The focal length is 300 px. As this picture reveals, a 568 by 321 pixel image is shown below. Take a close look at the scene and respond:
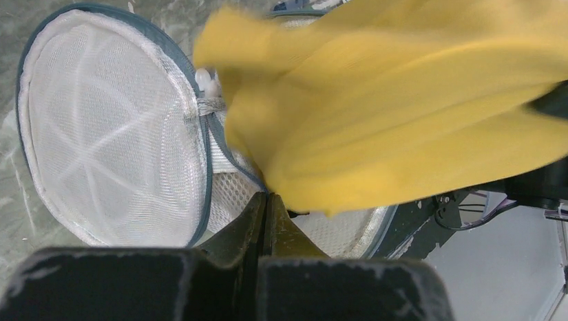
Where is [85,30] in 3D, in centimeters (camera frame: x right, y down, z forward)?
(-11.0, -7.2, 16.3)

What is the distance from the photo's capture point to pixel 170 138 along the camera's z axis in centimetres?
15.6

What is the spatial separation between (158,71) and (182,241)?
0.095 metres

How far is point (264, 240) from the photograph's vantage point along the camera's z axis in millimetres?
87

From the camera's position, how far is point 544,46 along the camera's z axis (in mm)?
84

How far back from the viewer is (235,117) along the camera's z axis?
0.150 m

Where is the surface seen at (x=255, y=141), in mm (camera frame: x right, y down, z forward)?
(-14, -10, 149)

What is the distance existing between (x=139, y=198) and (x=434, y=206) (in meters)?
0.424

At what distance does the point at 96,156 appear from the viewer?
0.576 feet

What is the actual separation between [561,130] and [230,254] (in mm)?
125

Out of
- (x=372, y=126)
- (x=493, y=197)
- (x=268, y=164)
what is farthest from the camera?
(x=493, y=197)

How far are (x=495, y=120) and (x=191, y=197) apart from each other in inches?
5.60

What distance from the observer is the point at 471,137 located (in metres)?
0.113

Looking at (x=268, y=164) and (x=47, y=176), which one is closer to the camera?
(x=268, y=164)

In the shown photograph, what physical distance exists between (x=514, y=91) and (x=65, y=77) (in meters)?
0.220

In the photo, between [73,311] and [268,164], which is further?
[268,164]

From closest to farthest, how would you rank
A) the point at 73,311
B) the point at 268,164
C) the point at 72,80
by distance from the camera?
the point at 73,311
the point at 268,164
the point at 72,80

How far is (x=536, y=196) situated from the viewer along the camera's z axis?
378 millimetres

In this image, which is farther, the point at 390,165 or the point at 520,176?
the point at 520,176

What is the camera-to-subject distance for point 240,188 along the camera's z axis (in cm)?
16.1

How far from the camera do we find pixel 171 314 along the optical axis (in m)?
0.030

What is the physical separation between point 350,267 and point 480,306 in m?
0.669

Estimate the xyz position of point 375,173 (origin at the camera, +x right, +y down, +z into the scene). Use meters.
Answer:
(0.039, 0.006, 0.128)
